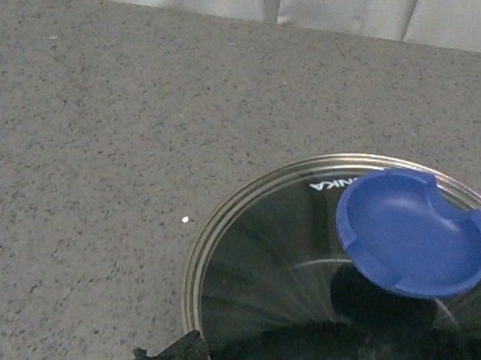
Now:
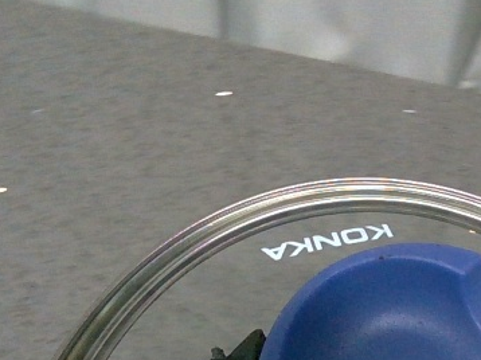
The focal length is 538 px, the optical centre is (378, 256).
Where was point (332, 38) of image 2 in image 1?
out of view
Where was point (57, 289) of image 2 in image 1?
out of view
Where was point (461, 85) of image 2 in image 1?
[277, 20]
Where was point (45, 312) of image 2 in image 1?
out of view
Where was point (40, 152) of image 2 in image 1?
out of view
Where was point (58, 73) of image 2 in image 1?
out of view
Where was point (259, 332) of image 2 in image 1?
on the gripper
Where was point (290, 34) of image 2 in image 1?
out of view
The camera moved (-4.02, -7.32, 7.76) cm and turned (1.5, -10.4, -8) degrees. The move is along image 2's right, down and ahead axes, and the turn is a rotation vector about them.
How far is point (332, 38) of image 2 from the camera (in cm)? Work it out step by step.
In image 1: out of view, so can't triangulate
Estimated depth ≈ 41.9 cm
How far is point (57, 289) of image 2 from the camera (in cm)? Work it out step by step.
In image 1: out of view, so can't triangulate
Estimated depth ≈ 27.6 cm
